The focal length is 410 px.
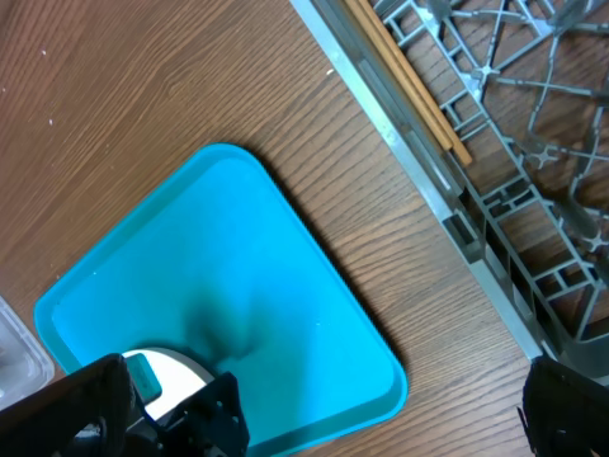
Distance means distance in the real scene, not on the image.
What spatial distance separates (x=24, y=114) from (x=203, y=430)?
1.280 feet

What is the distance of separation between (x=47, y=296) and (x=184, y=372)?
0.688ft

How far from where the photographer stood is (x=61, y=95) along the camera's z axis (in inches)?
17.24

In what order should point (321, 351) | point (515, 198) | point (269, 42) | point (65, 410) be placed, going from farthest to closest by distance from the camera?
point (321, 351) → point (269, 42) → point (515, 198) → point (65, 410)

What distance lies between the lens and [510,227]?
29.9 cm

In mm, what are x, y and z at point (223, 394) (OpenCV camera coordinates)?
(-74, 154, 388)

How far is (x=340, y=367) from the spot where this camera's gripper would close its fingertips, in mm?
325

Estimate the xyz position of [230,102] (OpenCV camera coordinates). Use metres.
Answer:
(-0.065, -0.112, 0.367)

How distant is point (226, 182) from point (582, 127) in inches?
11.38

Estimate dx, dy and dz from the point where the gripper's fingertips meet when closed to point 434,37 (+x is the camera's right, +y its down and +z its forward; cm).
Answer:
(8.4, -16.4, 17.9)

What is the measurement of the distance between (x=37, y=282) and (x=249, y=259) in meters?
0.32

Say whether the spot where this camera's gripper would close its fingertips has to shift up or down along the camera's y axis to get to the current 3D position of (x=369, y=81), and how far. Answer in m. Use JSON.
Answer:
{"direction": "up", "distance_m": 0.117}

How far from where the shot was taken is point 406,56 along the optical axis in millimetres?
292

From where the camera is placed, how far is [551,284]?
0.30m

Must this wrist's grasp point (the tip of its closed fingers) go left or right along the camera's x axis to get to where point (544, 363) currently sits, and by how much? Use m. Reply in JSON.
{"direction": "right", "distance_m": 0.047}

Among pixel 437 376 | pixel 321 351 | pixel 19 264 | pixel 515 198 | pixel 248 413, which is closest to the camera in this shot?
pixel 515 198

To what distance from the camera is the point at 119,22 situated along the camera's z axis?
15.17 inches

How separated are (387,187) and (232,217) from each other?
0.15 metres

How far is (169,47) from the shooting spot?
0.37 m

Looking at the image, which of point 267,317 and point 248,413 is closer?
point 267,317

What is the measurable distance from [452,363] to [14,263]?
1.797 feet

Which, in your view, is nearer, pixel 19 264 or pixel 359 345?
pixel 359 345

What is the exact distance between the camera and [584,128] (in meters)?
0.27

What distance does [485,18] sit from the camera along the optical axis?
267mm

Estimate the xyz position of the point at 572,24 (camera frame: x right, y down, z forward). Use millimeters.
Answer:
(166, -126, 243)

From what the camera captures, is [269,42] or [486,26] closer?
[486,26]

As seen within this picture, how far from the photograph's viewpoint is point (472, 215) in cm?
28.1
